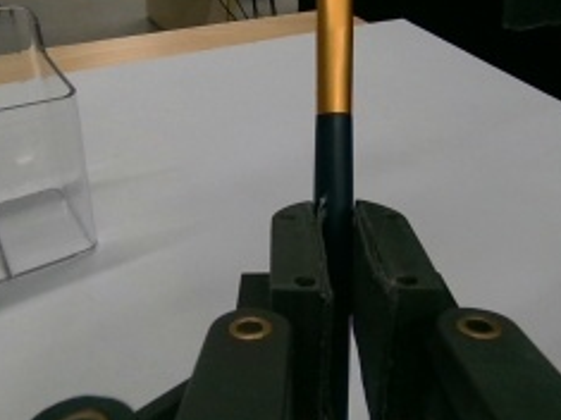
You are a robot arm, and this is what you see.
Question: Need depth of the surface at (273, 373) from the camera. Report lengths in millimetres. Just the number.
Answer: 61

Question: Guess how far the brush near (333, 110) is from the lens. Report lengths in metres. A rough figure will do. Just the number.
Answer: 0.09

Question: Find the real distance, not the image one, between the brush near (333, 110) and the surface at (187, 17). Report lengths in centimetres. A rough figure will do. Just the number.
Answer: 189

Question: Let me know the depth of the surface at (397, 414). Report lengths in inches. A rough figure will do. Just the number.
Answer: 3

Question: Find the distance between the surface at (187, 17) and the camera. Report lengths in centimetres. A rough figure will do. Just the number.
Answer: 183

